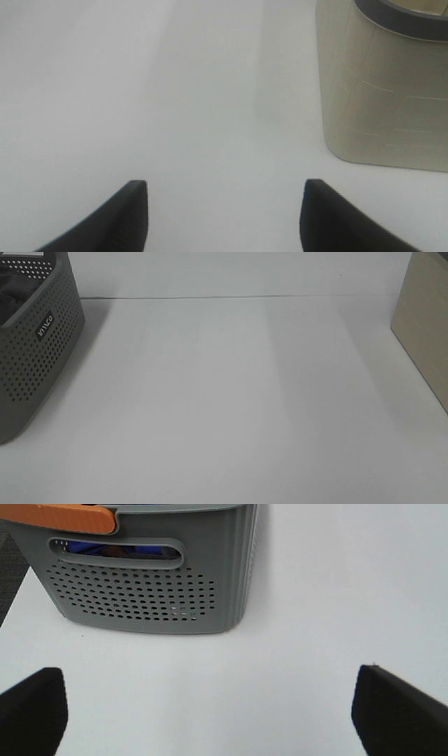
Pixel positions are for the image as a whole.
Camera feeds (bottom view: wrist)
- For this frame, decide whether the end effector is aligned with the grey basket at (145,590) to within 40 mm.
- No
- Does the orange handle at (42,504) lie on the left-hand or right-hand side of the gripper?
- Left
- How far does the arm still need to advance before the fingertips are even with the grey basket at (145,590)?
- Approximately 24.0 cm
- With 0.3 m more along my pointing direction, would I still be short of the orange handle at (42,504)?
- No
